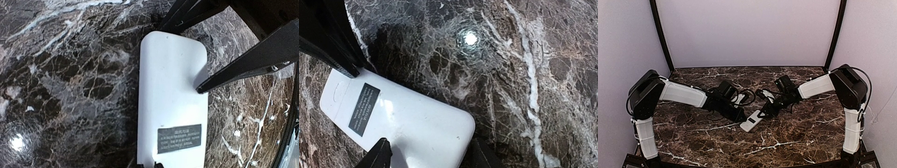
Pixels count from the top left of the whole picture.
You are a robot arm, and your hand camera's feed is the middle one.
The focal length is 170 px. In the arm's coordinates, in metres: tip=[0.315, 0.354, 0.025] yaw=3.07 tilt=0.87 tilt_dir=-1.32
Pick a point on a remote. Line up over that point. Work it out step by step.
Remote: pixel (404, 127)
Spot straight below the gripper: (431, 147)
Offset right in the picture ≈ -0.015 m
Offset up in the picture ≈ 0.012 m
Picture right, in the arm's axes = (cos(yaw), sin(yaw)) = (cos(3.07), sin(3.07)) = (-0.997, 0.072)
Picture up, in the arm's axes = (-sin(yaw), cos(yaw)) = (-0.072, -0.997)
Move = offset right · picture right + offset up · picture up = -0.015 · (-0.997, 0.072) + 0.012 · (-0.072, -0.997) = (0.014, -0.013) m
Target = tip + move = (0.315, 0.354) + (0.014, -0.013) = (0.329, 0.341) m
Distance to move = √(0.014² + (-0.013)²) = 0.019 m
Lined up already (within 0.02 m)? 0.019 < 0.02, so yes
